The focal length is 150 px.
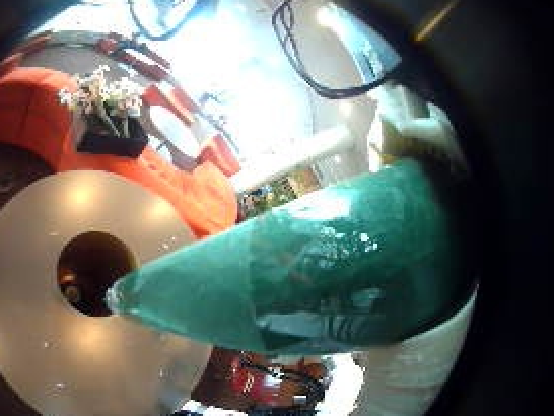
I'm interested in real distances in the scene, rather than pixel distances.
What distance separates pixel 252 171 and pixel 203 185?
154.1cm

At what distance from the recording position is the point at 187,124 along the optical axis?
8.476 ft

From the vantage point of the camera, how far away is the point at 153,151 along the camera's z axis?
108.7 cm

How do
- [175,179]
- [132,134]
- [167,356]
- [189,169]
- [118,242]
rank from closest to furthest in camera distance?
1. [118,242]
2. [167,356]
3. [132,134]
4. [175,179]
5. [189,169]

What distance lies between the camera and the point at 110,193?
1.010 feet

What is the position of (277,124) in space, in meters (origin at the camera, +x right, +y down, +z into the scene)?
(0.184, -2.809, 5.182)

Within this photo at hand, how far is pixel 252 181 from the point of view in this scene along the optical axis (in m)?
3.22

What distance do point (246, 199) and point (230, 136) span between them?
260.2 cm

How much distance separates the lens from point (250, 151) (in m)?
5.53

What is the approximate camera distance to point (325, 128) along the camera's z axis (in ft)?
15.97

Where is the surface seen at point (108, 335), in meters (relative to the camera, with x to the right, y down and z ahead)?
(-0.376, 0.302, 0.116)

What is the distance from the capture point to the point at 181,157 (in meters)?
2.18

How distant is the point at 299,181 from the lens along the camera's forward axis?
7.01 meters

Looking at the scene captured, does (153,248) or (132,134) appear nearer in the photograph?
(153,248)

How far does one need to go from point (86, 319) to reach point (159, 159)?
1442 mm

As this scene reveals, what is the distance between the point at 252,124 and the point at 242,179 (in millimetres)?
3110

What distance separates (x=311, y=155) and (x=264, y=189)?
76.61 inches

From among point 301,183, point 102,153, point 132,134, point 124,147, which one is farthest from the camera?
point 301,183

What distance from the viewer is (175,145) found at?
4.815 ft

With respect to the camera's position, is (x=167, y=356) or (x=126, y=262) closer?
(x=126, y=262)

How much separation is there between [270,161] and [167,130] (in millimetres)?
2095

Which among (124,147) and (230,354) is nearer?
(124,147)

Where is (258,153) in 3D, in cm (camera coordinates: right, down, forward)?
(-54.6, -195.9, 552.7)
